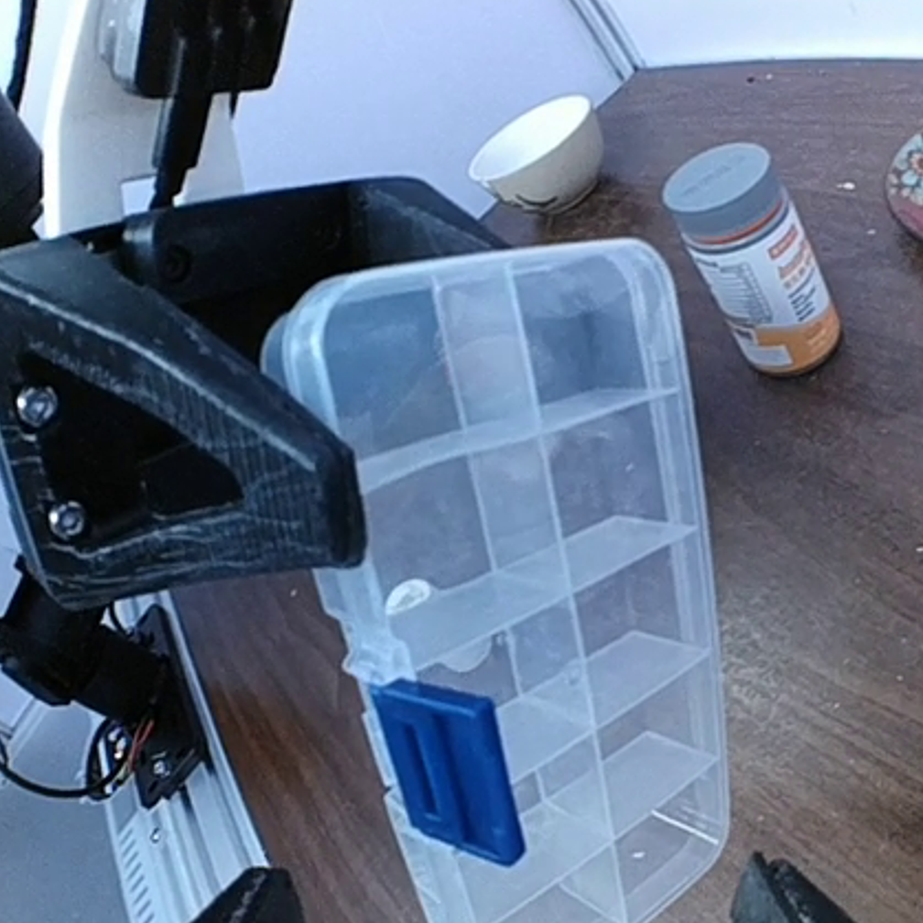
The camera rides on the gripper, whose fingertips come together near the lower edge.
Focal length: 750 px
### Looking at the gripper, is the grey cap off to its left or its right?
right

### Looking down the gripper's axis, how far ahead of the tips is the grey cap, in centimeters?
25 centimeters

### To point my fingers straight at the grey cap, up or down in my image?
up

